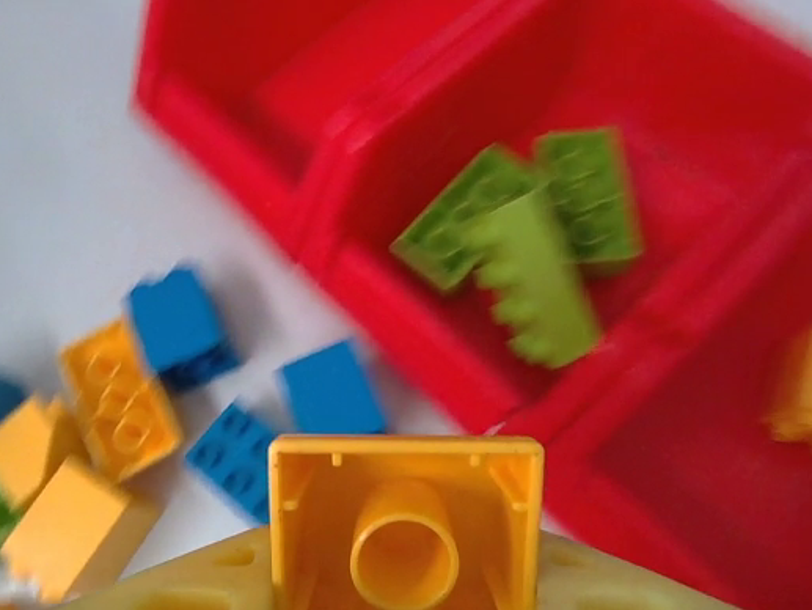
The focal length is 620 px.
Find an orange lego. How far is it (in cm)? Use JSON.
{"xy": [85, 527], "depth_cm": 22.2}
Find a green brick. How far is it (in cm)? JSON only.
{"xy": [583, 165], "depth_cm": 27.2}
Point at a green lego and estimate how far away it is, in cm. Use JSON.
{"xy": [497, 178], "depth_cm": 26.9}
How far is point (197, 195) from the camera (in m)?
0.306
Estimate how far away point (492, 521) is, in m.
0.080
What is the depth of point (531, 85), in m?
0.271
